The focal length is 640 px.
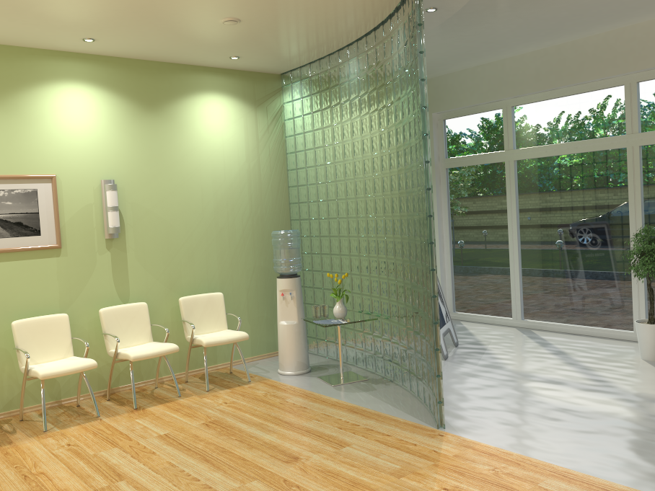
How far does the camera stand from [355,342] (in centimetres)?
682

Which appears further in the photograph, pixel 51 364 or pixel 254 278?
pixel 254 278

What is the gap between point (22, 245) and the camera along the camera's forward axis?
5915mm

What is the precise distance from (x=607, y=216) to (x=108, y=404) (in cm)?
576

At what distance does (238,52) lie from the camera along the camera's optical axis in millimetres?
6545

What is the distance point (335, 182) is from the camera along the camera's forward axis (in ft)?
22.7

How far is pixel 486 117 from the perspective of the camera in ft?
28.2

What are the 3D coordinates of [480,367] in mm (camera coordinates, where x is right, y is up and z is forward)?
(1558, -1244, 6510)

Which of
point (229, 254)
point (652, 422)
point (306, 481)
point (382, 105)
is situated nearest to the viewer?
point (306, 481)

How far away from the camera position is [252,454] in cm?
454

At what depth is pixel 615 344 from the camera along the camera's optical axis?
7.09 metres

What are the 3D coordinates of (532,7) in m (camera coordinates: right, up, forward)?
(1.95, 2.27, 6.03)

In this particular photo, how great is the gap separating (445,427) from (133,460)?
2289 millimetres

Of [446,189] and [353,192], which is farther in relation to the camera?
[446,189]

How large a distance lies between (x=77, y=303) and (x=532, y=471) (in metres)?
4.40

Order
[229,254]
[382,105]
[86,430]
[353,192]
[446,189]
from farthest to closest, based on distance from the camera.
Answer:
1. [446,189]
2. [229,254]
3. [353,192]
4. [382,105]
5. [86,430]

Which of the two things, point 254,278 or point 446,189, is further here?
point 446,189

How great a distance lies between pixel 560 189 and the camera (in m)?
7.80

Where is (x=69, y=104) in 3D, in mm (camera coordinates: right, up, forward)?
(-2466, 1346, 6163)

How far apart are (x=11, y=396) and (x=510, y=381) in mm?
4570

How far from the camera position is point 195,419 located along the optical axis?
213 inches

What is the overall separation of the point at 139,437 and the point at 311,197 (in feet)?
11.0

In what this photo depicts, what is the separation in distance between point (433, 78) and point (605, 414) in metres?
5.62
